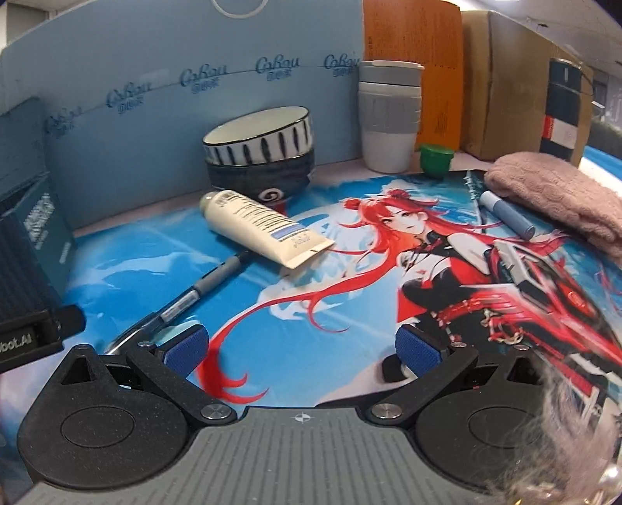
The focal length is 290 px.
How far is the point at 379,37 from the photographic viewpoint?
323 mm

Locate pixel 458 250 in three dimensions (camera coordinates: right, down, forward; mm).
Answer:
(130, -7, 215)

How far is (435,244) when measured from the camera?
22.3 centimetres

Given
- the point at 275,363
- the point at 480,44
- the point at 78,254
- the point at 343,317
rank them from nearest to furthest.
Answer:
the point at 275,363 < the point at 343,317 < the point at 78,254 < the point at 480,44

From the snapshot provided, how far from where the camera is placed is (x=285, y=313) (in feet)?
0.572

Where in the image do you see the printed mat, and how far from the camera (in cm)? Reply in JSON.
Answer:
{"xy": [350, 272], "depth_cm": 20.2}

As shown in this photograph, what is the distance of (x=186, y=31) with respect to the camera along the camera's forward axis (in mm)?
224

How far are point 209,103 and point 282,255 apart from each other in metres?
0.215

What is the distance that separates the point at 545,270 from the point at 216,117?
14.50 inches

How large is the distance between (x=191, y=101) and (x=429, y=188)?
29.1 centimetres

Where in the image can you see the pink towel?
[556,190]

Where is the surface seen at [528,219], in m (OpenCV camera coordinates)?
(0.259, -0.044, 0.251)

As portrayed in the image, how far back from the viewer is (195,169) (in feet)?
1.057

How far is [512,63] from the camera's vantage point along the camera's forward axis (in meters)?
0.297

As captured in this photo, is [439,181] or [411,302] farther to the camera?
[439,181]

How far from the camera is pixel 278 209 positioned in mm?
282

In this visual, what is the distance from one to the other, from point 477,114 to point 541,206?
23.4cm

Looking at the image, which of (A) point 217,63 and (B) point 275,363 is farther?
(A) point 217,63

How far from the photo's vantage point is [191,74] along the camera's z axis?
0.839 ft
